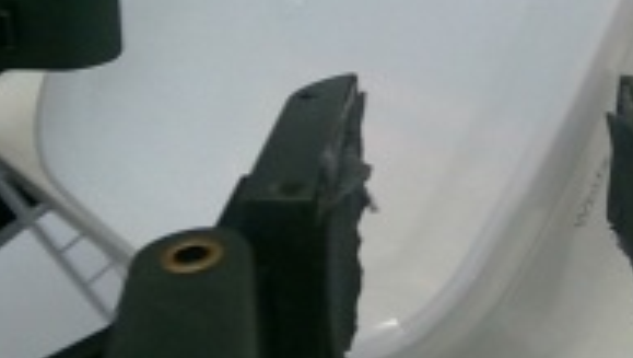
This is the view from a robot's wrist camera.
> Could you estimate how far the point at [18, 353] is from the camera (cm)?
47.8
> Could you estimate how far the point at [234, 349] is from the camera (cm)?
6.1
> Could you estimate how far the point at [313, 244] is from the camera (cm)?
7.6
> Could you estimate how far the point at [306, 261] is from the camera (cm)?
7.7
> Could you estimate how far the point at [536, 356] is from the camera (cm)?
15.4
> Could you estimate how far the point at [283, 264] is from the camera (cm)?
7.7
